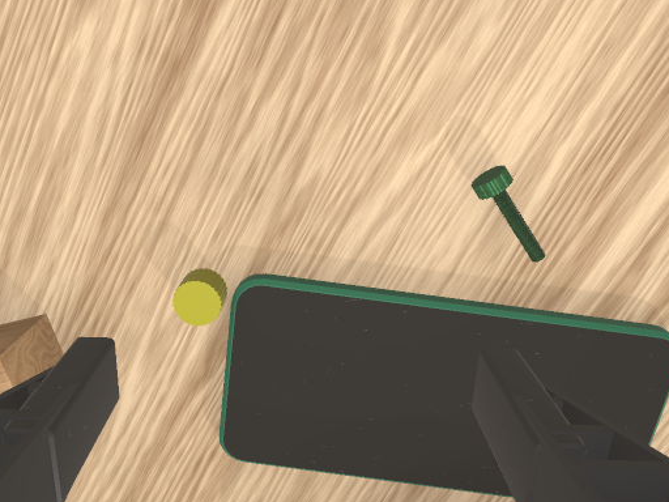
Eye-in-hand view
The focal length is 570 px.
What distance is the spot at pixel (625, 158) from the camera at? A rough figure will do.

19cm

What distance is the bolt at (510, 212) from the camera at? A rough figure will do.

19cm

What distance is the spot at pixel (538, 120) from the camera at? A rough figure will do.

19cm

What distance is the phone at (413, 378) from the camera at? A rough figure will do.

21cm

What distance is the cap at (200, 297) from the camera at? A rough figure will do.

19cm

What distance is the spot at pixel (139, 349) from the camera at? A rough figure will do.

21cm

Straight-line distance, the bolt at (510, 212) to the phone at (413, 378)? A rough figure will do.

7cm

